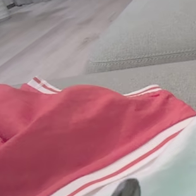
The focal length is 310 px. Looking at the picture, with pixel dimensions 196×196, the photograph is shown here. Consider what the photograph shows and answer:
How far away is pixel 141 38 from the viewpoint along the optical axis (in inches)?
23.74

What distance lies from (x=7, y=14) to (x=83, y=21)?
1.14 metres

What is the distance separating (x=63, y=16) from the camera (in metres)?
3.01

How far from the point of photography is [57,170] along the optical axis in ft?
0.69

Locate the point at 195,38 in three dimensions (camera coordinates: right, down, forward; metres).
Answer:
(0.166, -0.106, 0.549)

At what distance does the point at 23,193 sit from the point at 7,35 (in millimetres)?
2756

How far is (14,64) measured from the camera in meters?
2.06

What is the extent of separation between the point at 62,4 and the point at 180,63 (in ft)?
11.25

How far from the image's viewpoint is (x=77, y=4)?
3.41 meters

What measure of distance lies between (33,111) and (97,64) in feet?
1.15

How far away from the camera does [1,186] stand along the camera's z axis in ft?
0.67

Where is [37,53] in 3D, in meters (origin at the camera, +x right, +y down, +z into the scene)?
(-0.335, -0.251, 2.144)

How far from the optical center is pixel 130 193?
0.10 meters

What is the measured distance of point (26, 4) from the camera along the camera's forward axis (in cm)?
415.3

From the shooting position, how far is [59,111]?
0.23 metres

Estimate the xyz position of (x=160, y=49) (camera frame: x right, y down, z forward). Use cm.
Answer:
(10.8, -8.6, 56.5)
